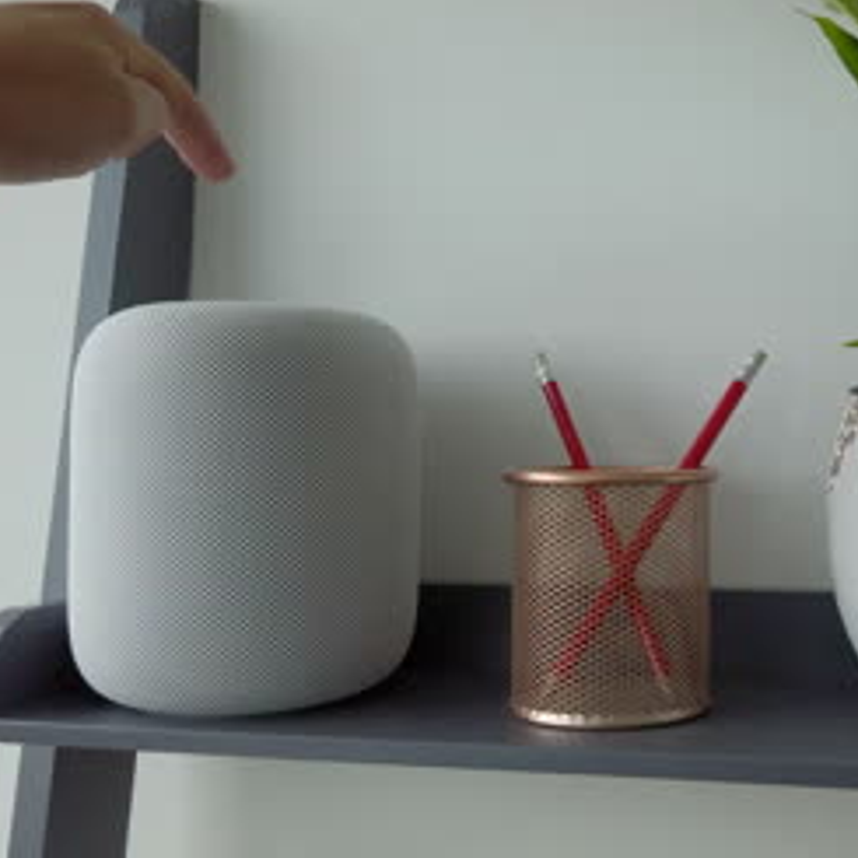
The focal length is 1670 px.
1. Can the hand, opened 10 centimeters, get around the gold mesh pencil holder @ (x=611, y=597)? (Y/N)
Y
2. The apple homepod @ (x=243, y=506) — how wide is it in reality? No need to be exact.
Around 15 centimeters, I'd say.
